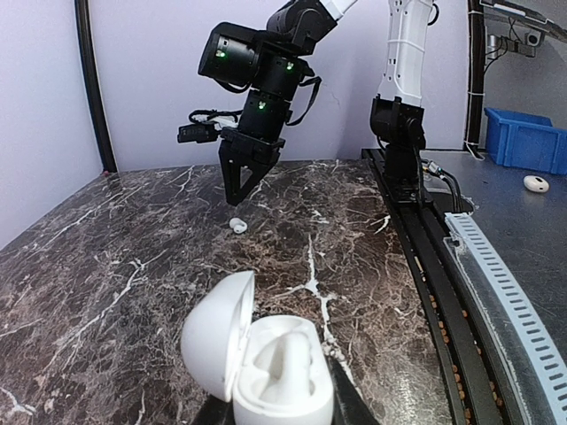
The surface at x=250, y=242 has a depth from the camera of 15.7 inches.
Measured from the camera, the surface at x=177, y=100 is 28.5 inches away.
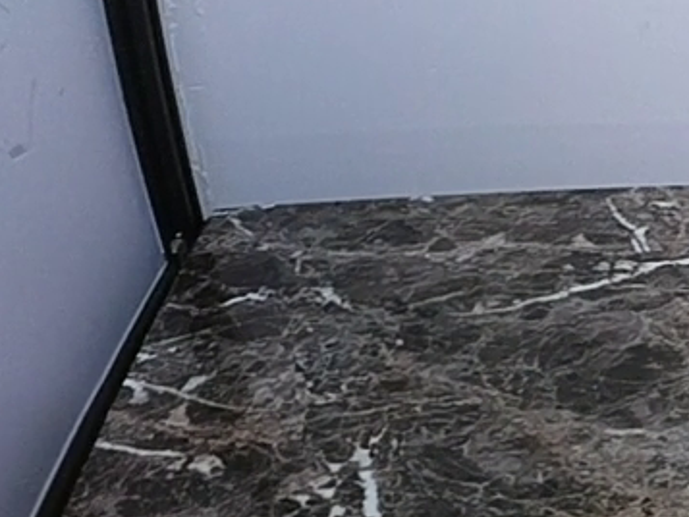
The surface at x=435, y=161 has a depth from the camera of 19.1 inches.
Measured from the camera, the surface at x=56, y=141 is 14.8 inches away.
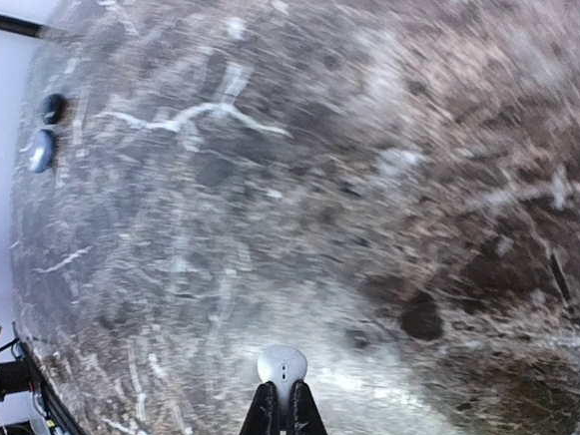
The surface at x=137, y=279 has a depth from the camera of 8.5 inches.
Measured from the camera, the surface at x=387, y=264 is 4.6 inches away.
